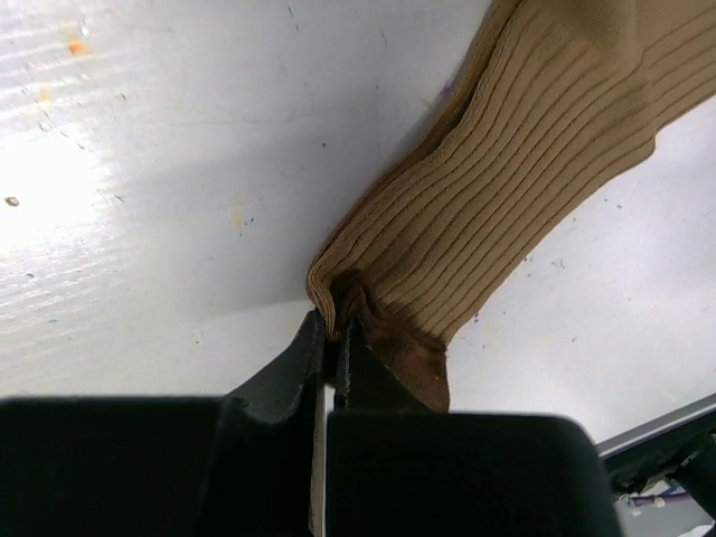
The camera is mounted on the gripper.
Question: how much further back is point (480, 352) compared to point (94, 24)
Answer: approx. 0.116 m

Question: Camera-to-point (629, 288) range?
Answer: approx. 0.224 m

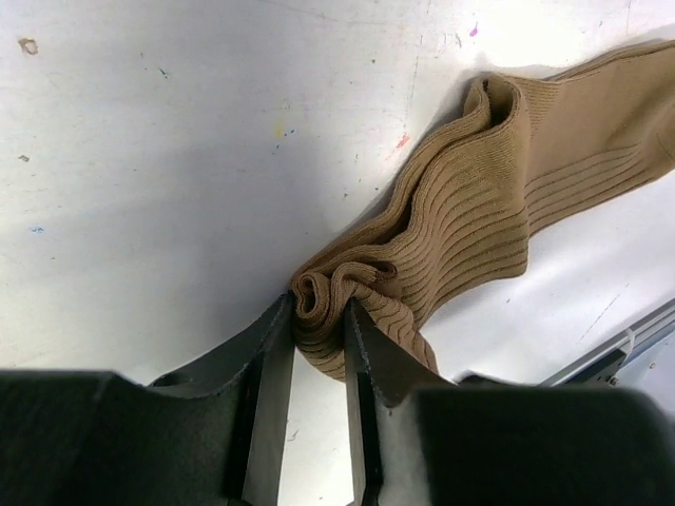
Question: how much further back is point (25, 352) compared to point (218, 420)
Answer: approx. 0.050 m

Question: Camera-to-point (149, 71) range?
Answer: approx. 0.093 m

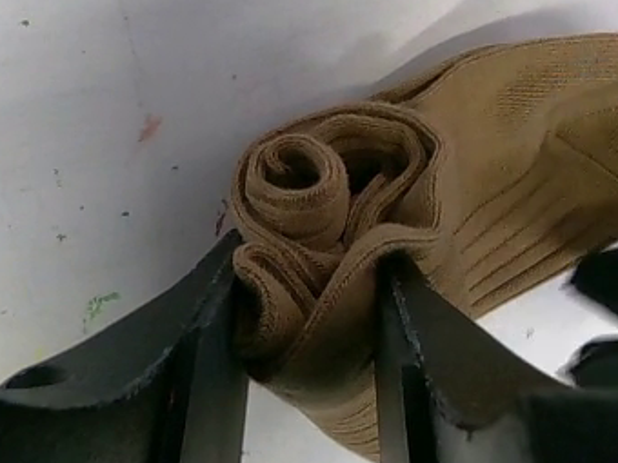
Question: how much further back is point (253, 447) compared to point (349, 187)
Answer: approx. 0.041 m

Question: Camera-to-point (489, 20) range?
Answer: approx. 0.171 m

